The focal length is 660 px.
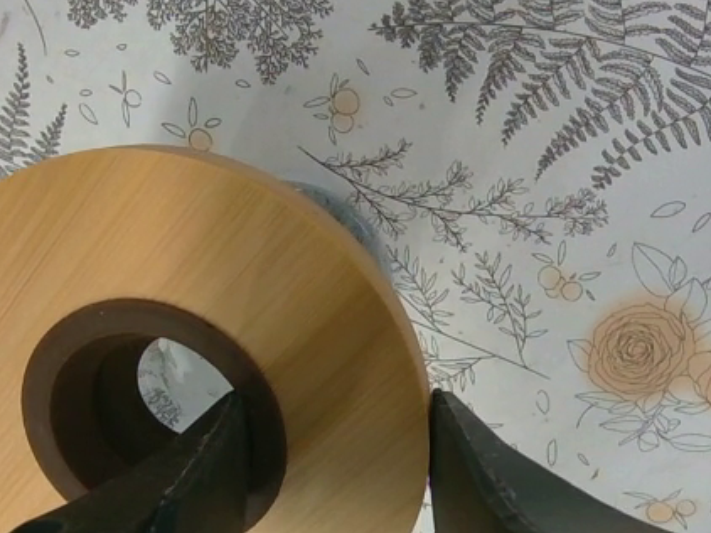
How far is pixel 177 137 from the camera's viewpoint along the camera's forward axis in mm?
271

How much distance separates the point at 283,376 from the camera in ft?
0.433

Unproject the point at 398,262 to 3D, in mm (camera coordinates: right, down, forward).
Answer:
(17, -1, 272)

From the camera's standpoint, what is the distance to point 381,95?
257 mm

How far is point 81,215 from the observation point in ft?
0.428

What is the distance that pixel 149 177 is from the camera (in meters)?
0.127

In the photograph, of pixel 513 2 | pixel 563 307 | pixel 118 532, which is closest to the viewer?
pixel 118 532

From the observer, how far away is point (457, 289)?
10.68 inches

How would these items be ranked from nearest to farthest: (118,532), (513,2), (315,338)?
1. (118,532)
2. (315,338)
3. (513,2)

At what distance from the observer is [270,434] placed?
13.5cm

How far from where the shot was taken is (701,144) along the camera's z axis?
0.247m

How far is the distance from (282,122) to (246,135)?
0.015 metres

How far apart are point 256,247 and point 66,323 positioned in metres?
0.046

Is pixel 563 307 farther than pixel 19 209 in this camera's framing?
Yes

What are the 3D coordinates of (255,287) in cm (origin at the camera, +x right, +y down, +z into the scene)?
(-2.0, 0.4, 12.8)

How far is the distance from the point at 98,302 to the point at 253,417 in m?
0.040

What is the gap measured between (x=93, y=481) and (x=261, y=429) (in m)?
0.047

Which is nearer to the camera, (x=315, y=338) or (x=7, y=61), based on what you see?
(x=315, y=338)

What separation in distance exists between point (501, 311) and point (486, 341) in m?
0.014

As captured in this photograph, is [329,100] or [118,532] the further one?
[329,100]

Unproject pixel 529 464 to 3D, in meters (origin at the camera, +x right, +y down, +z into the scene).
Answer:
(0.026, 0.030, 0.097)

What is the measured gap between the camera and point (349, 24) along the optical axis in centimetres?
25.2
